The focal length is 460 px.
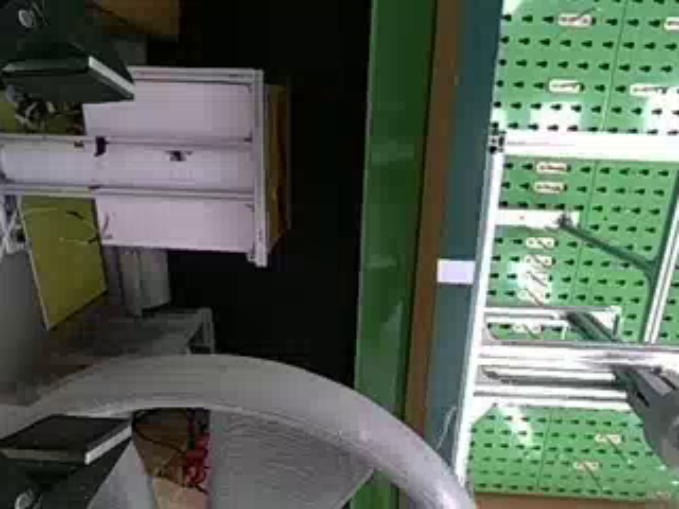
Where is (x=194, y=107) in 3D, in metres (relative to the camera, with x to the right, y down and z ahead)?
(-0.264, -0.268, 0.836)

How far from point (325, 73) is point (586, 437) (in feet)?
4.318

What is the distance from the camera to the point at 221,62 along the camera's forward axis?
3.880 ft

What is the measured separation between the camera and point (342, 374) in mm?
1421

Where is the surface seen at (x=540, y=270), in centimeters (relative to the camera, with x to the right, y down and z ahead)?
(55.3, 4.4, 125.0)

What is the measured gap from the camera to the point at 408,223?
1.596 ft

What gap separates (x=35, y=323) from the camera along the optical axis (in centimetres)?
100.5

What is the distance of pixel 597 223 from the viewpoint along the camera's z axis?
47.57 inches

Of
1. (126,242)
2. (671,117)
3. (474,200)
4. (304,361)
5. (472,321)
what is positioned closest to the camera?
(474,200)

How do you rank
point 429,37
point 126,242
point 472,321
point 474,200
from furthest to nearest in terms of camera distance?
1. point 126,242
2. point 429,37
3. point 472,321
4. point 474,200

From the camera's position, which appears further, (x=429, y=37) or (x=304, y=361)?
(x=304, y=361)

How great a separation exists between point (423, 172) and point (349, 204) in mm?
803

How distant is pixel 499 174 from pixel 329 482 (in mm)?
277

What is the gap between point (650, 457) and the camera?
1.390m

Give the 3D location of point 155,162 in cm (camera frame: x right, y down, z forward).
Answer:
(-34.8, -17.5, 87.4)

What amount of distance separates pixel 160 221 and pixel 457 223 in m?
0.717

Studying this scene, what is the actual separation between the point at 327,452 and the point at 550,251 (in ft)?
3.896

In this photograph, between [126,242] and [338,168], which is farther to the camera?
[338,168]

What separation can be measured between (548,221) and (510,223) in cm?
9.7

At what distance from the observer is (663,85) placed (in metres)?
1.109

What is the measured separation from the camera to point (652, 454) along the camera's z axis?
1.388 meters

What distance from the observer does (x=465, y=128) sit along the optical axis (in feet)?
1.077

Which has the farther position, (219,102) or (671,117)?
(671,117)
